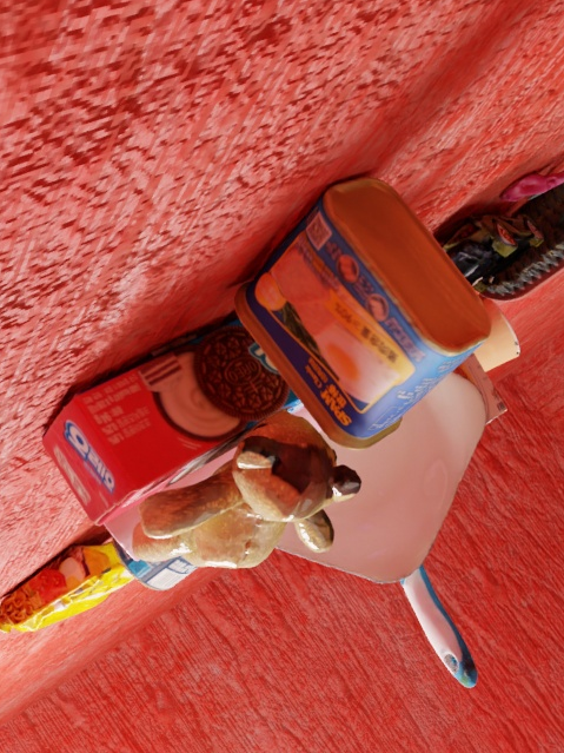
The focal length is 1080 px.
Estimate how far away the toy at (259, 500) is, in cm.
55.1
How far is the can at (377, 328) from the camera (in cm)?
50.9
